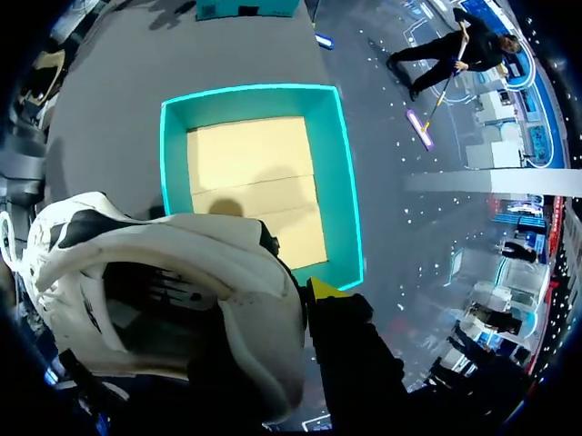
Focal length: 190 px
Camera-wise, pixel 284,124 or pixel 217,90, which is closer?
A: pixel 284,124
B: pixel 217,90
B: pixel 217,90
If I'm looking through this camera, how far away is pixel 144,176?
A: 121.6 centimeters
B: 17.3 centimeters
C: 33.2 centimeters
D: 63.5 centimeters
C: 33.2 centimeters
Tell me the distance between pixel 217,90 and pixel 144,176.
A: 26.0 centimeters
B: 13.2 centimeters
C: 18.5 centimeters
A: 26.0 centimeters
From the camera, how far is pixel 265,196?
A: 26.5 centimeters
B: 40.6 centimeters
B: 40.6 centimeters
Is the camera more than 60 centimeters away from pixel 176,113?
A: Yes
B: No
B: No
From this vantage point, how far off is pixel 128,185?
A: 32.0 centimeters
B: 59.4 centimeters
A: 32.0 centimeters
